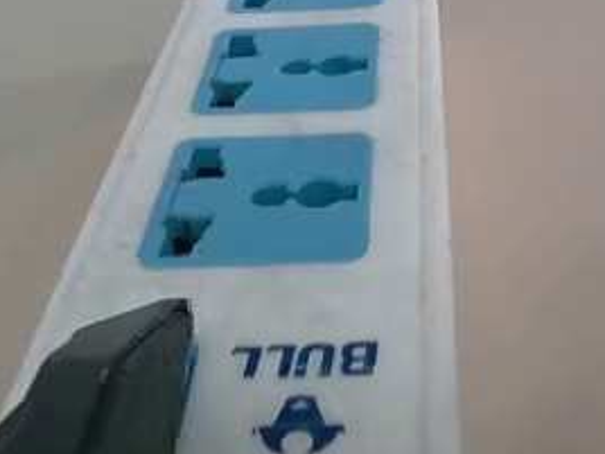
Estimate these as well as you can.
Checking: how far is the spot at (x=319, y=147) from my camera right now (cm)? 13.8 centimetres.
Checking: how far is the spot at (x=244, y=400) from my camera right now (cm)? 9.7 centimetres.
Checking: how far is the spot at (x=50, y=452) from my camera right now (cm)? 7.1 centimetres.
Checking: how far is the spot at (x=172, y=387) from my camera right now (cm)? 9.6 centimetres.
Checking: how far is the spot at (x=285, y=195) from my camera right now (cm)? 13.3 centimetres.
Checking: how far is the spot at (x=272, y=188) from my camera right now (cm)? 13.2 centimetres.
